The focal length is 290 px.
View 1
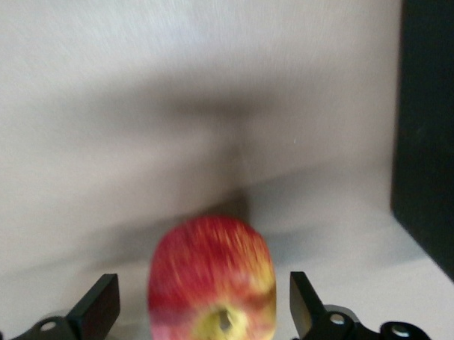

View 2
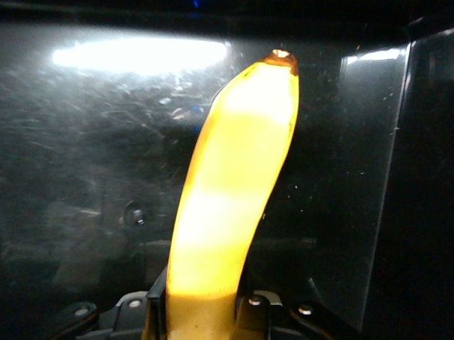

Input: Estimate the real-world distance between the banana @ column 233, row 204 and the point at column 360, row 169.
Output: 97 millimeters.
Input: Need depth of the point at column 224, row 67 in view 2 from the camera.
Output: 153 millimeters.
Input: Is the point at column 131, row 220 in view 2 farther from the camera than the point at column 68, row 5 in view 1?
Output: Yes.
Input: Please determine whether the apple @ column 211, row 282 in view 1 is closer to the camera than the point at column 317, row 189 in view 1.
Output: Yes.
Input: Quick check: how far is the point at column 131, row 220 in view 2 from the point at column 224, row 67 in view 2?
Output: 102 millimeters.
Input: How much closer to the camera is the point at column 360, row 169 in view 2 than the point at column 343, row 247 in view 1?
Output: 31 millimeters.
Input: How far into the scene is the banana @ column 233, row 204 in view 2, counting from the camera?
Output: 116 millimeters.
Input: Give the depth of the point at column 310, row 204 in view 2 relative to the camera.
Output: 177 millimeters.
